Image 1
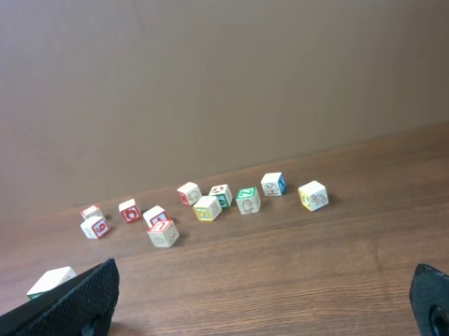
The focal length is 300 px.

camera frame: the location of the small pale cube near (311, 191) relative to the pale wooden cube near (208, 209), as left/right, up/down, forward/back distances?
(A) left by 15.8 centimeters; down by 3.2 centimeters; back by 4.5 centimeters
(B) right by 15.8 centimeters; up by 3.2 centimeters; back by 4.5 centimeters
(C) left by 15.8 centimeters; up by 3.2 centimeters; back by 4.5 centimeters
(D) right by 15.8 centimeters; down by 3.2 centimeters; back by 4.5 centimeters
B
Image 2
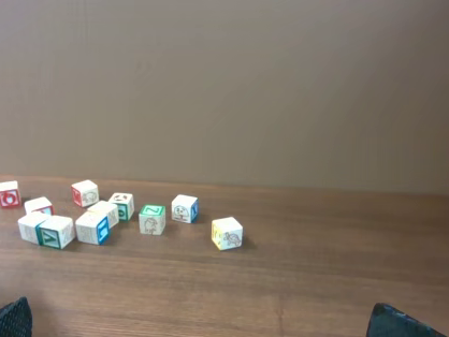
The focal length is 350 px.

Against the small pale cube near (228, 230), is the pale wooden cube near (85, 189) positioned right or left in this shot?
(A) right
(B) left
B
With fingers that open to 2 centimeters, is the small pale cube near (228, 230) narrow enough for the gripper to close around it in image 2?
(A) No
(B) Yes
A
